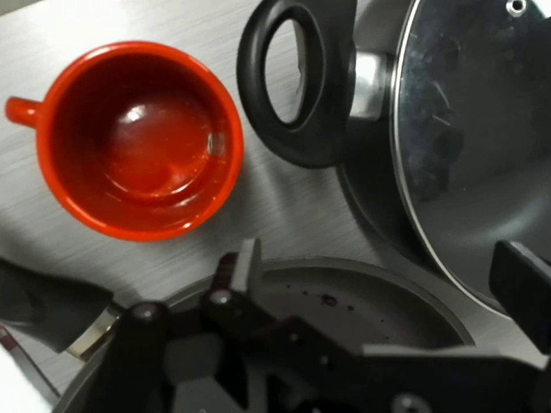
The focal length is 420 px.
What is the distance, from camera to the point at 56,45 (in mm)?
253

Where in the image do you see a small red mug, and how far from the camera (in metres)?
(140,141), 0.270 metres

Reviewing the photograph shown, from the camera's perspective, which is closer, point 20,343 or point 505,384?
point 505,384

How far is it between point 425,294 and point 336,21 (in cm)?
17.7

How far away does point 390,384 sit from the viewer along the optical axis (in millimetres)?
76

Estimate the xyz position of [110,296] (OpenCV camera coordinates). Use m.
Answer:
(-0.093, 0.051, 0.243)

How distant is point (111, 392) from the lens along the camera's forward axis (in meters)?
0.084

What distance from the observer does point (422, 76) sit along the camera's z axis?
0.609ft

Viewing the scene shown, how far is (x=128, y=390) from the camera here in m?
0.084

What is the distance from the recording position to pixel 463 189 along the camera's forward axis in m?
0.203

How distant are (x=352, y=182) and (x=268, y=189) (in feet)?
0.196

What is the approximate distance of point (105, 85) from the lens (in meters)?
0.225

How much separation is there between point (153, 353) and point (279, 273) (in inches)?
6.79

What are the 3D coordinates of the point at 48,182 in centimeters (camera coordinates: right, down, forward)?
(-10.2, -1.1, 19.4)

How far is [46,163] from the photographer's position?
0.193 metres

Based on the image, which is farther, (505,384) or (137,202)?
(137,202)

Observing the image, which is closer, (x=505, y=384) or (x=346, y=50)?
(x=505, y=384)

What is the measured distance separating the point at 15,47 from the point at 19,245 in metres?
0.118
